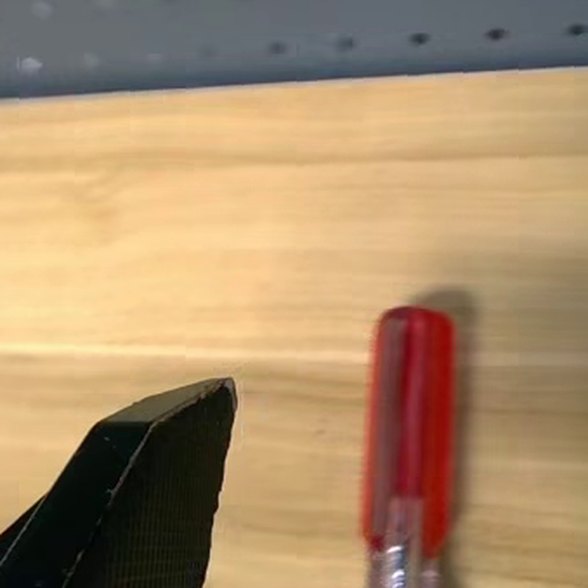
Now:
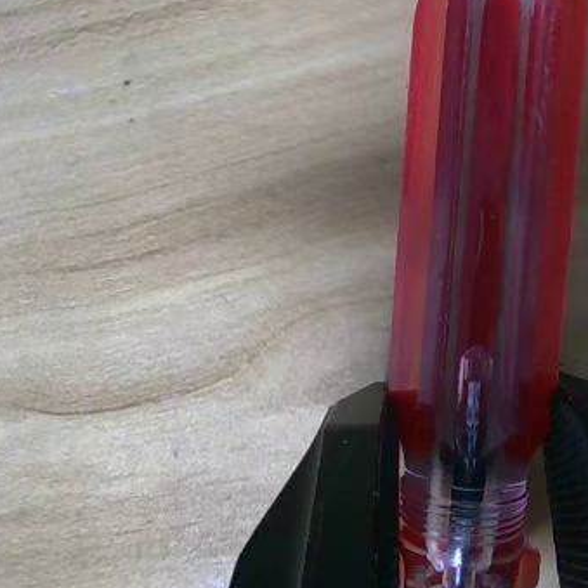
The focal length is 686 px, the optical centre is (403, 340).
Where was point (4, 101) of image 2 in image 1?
[251, 405]
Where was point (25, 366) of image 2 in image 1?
hidden
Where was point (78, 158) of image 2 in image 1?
[279, 450]
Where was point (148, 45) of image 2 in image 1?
[339, 404]
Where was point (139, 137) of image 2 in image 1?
[317, 451]
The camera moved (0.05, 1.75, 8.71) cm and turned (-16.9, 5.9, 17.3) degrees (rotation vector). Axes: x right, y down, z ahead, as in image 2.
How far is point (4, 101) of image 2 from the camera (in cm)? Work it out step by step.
Match in image 1: (251, 405)
Lens distortion: small
Without the rotation = (251, 405) rotated by (16.9, -5.9, -17.3) degrees = (171, 258)
Disparity in x = 171 - 4 = 167 px
Pixels from centre = 171 - 403 = -232 px
Depth = (focal length * move right - pixels from centre * move ahead) / disparity = (686 * 0.05 - (-232) * 8.71) / 167 = (34.3 - (-2020.72)) / 167 = 2055.02 / 167 = 12.3 cm
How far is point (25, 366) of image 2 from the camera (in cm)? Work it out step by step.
Match in image 1: hidden, so can't triangulate
Depth ~ 12.2 cm
